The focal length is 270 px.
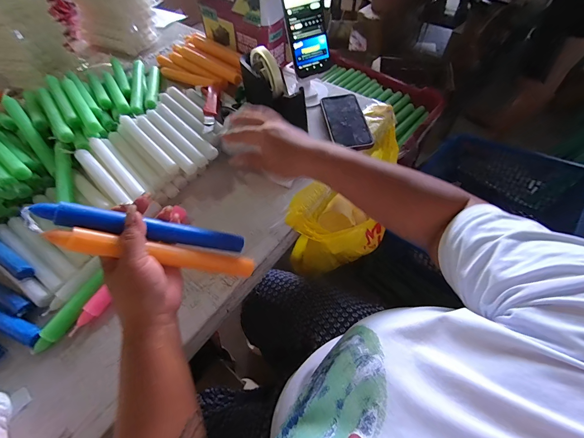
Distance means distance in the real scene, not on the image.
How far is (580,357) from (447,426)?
90 millimetres

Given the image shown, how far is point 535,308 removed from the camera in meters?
0.195

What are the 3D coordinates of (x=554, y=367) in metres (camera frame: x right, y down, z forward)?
(0.162, 0.091, 0.167)

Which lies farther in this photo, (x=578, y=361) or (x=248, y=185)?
(x=248, y=185)

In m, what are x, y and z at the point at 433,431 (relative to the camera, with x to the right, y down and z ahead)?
(0.095, 0.143, 0.183)

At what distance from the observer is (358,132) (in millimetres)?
534

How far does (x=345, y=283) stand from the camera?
108.5 centimetres

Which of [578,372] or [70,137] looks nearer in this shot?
[578,372]

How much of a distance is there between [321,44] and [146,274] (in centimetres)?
52.1

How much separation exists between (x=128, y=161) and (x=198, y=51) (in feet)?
1.210

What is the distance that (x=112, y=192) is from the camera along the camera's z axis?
43.7 cm

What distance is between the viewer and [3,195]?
1.442ft

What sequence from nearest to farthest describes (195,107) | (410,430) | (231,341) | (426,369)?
(410,430), (426,369), (195,107), (231,341)

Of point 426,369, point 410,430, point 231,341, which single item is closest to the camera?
point 410,430

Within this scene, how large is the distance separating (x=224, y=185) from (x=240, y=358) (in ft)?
2.655

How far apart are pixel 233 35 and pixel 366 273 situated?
0.867 metres

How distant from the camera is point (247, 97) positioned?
23.70 inches

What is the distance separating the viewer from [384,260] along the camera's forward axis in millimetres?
991

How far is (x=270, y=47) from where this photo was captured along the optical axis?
24.41 inches

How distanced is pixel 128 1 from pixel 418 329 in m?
0.944

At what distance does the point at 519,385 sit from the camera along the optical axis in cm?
17.2

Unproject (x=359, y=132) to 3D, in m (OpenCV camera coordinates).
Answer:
(0.133, -0.169, 0.533)

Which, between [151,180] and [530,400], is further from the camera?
[151,180]
